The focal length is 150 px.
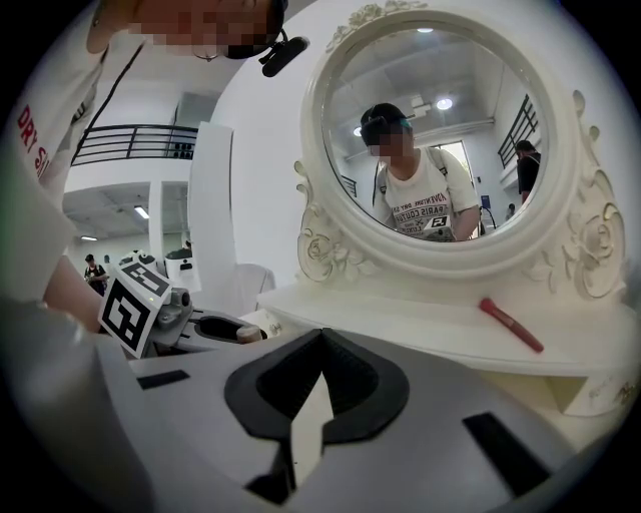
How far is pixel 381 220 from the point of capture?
252mm

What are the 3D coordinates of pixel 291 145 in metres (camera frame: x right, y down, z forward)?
(-0.088, -0.324, 0.388)

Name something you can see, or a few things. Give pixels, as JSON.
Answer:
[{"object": "oval mirror", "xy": [441, 131]}]

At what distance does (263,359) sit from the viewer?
5.9 centimetres

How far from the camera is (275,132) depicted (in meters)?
0.444

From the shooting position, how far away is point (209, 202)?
80.3cm

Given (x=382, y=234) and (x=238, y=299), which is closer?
(x=382, y=234)

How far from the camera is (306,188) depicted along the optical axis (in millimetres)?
343

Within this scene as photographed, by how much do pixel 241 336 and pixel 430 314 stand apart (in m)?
0.255

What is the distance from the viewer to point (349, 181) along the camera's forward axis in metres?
0.295

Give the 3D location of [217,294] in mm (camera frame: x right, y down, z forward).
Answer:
(-664, 252, 841)

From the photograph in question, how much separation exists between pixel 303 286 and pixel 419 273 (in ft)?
0.901

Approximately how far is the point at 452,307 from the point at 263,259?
0.631m

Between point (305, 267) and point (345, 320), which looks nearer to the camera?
point (345, 320)

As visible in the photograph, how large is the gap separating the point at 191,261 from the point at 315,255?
0.882m

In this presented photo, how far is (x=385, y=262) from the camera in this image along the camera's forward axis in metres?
0.239

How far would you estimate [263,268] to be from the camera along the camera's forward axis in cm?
63.3

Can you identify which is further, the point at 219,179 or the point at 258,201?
the point at 219,179
